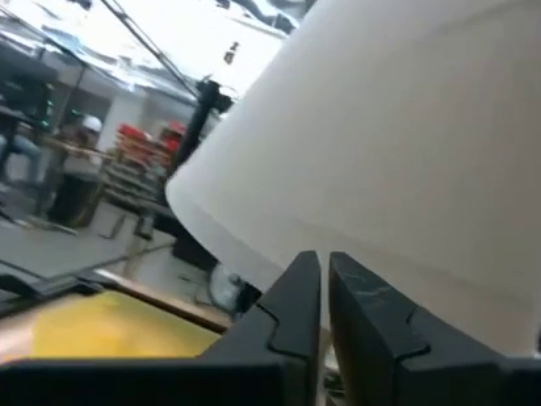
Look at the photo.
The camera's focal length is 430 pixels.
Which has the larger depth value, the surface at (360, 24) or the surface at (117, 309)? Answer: The surface at (117, 309) lies farther out.
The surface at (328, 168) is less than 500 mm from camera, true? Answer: yes
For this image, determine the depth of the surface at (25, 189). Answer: Depth: 4203 mm.
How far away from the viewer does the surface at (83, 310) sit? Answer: Depth: 619 mm.
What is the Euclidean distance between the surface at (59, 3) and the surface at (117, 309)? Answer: I get 5262 mm.
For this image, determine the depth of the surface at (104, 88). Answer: It's 4977 mm away.
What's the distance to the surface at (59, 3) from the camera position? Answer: Around 4814 mm.
